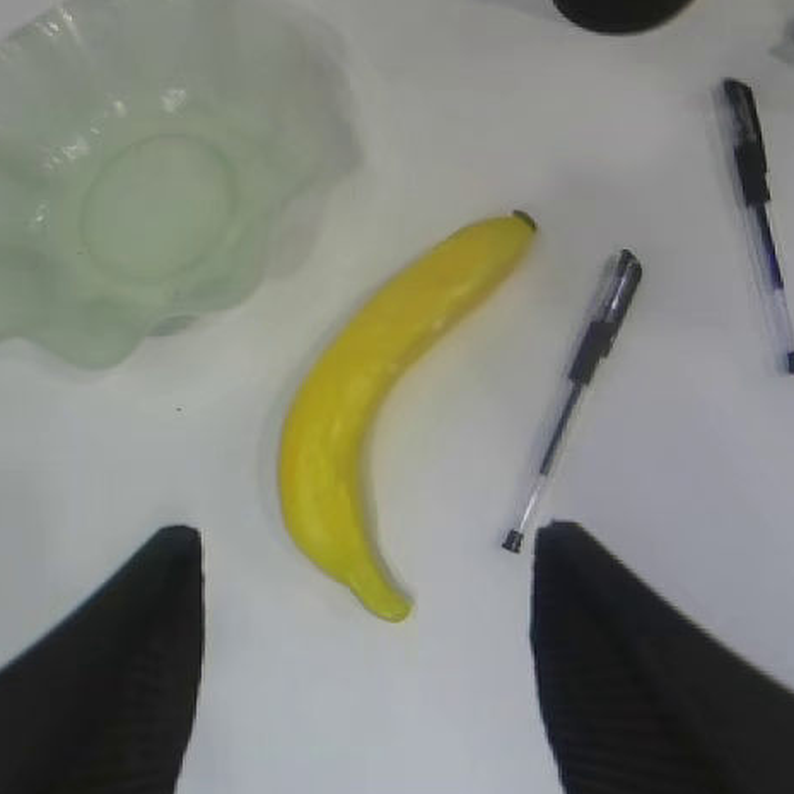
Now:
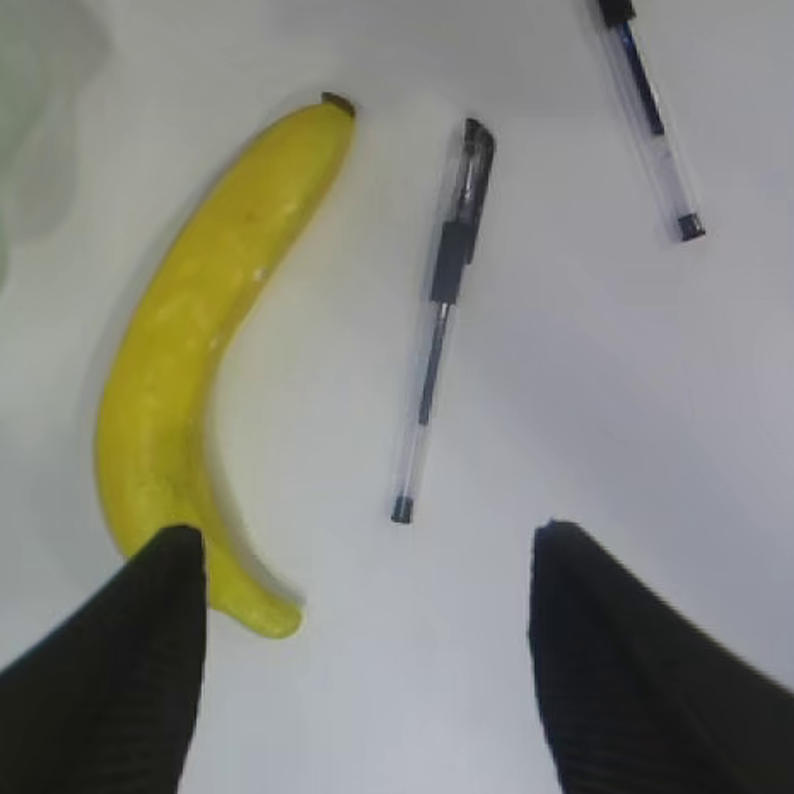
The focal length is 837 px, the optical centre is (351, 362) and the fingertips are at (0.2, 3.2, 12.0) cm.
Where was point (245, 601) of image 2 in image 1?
[366, 583]
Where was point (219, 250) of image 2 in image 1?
[414, 300]
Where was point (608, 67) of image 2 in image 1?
[744, 233]
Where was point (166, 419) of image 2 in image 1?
[345, 416]
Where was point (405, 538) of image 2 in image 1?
[511, 565]
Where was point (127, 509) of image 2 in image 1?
[294, 480]
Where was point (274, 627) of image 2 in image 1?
[386, 611]
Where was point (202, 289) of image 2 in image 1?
[395, 325]
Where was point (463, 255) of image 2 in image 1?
[602, 349]
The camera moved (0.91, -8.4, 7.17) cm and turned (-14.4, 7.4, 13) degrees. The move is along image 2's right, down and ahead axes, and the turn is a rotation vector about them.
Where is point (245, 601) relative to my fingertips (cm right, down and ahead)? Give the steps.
Match in image 1: (366, 583)
Lens distortion: small
With the camera's turn undone = (366, 583) rotated by (14.4, -7.4, -13) degrees = (284, 373)
Shift in y = 373 − 601 = -228 px
Pixels from centre = 373 − 362 = 11 px
Depth = (focal length × move down − pixels from centre × move ahead) ÷ shift = (837 × (-8.4) − 11 × 7.17) ÷ (-228) = (-7030.8 − 78.87) ÷ (-228) = -7109.67 ÷ (-228) = 31.2 cm
Right of the camera = (x − centre x) × depth ÷ focal length = (245 − 351) × 31.2 ÷ 837 = -4.0 cm
Down from the camera = (y − centre y) × depth ÷ focal length = (601 − 362) × 31.2 ÷ 837 = 8.9 cm
Offset = (right, down, depth) − fingertips = (-4.0, 8.9, 31.2) − (0.2, 3.2, 12.0) = (-4.2, 5.7, 19.2) cm
Would the fingertips close on that exact spot? no
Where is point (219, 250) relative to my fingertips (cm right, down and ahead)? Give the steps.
Match in image 1: (414, 300)
Lens distortion: small
With the camera's turn undone = (414, 300) rotated by (14.4, -7.4, -13) degrees = (265, 80)
Shift in y = 80 − 250 = -170 px
Pixels from centre = 80 − 362 = -282 px
Depth = (focal length × move down − pixels from centre × move ahead) ÷ shift = (837 × (-8.4) − (-282) × 7.17) ÷ (-170) = (-7030.8 − (-2021.94)) ÷ (-170) = -5008.86 ÷ (-170) = 29.5 cm
Right of the camera = (x − centre x) × depth ÷ focal length = (219 − 351) × 29.5 ÷ 837 = -4.7 cm
Down from the camera = (y − centre y) × depth ÷ focal length = (250 − 362) × 29.5 ÷ 837 = -3.9 cm
Offset = (right, down, depth) − fingertips = (-4.7, -3.9, 29.5) − (0.2, 3.2, 12.0) = (-4.9, -7.1, 17.5) cm
Would the fingertips close on that exact spot? no
